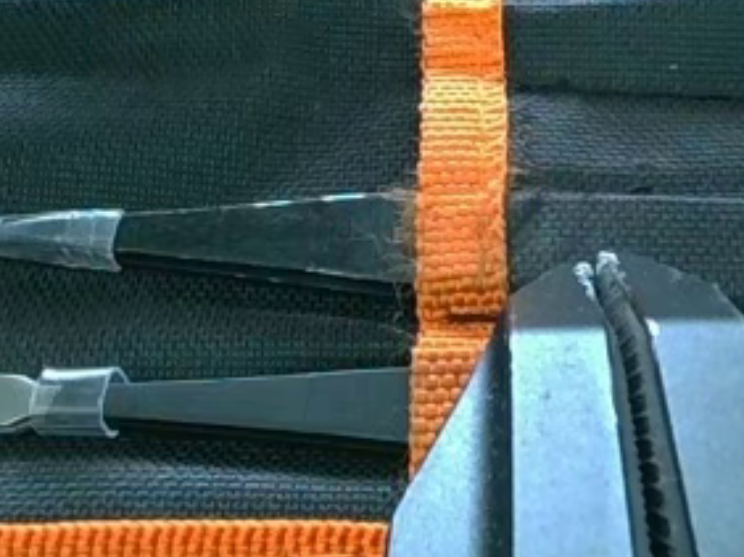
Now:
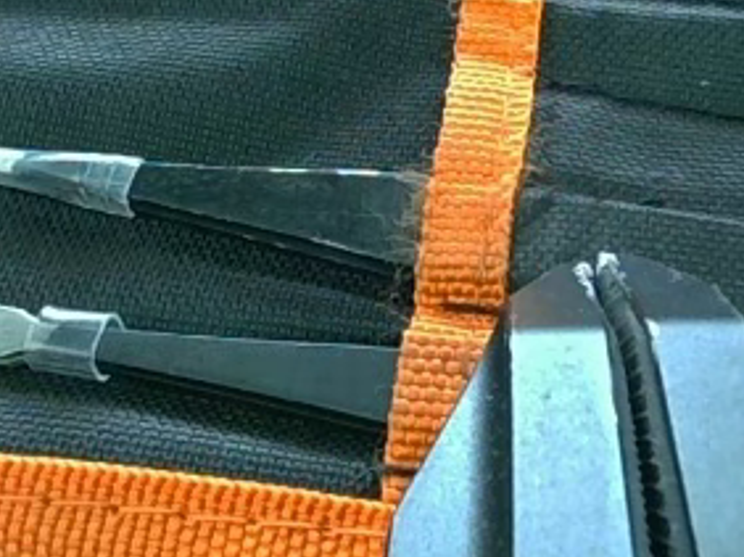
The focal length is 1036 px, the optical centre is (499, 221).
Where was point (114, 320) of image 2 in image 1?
[117, 374]
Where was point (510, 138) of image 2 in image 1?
[491, 144]
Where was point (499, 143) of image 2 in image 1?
[481, 151]
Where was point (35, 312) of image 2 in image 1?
[35, 376]
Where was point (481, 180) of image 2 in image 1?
[468, 189]
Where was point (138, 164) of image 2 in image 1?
[119, 217]
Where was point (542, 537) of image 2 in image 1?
on the gripper
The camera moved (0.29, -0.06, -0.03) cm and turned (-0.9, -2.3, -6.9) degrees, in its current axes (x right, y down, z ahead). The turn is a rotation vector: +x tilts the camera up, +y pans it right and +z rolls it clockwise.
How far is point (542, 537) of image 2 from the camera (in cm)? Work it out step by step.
Match in image 1: it moves with the camera, so can't triangulate
Estimated depth ~ 6.1 cm
